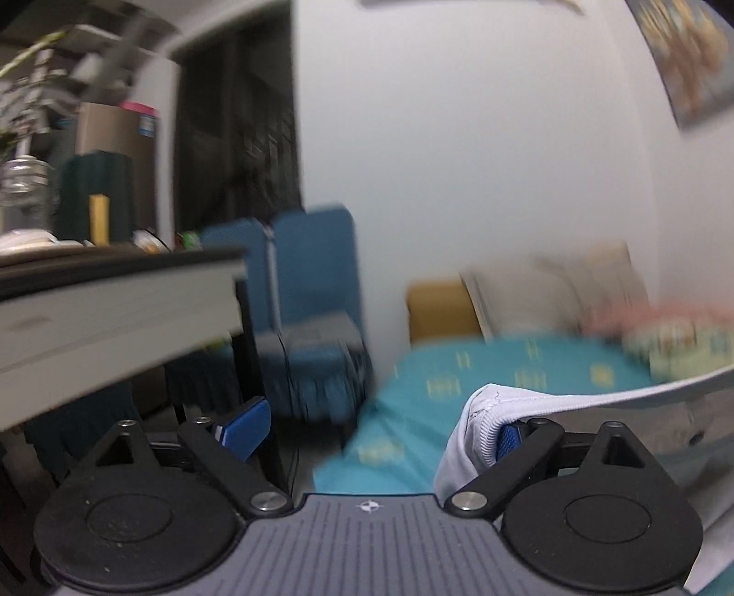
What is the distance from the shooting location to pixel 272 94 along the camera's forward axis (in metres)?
1.405

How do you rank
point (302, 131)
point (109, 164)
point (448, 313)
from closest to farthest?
point (109, 164) < point (448, 313) < point (302, 131)

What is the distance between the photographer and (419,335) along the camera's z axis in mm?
1219

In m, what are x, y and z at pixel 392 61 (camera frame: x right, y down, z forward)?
(0.097, -1.114, 1.164)

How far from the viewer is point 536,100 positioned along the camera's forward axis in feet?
3.464

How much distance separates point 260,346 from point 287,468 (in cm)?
42.4

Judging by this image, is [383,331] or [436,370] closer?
[436,370]

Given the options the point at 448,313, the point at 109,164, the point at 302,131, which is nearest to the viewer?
the point at 109,164

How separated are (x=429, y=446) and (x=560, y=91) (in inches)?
56.09

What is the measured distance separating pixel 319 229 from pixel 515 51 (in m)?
1.176

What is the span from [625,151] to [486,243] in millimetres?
768

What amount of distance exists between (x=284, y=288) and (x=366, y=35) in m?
1.239

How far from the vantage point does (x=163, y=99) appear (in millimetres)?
1516

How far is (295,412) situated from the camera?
1092 millimetres

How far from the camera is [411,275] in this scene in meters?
1.344

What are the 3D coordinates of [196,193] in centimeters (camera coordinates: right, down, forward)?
(-95.9, -69.9, 163.0)

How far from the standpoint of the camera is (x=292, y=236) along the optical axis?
1390 millimetres

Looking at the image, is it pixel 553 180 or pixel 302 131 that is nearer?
pixel 553 180

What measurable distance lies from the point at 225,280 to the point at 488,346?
2.400 ft

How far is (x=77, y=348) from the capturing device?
0.363 metres

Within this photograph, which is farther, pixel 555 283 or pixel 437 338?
pixel 437 338

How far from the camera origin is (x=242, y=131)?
1.490 metres

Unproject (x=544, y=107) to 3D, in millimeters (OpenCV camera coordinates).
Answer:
(705, -860, 1053)
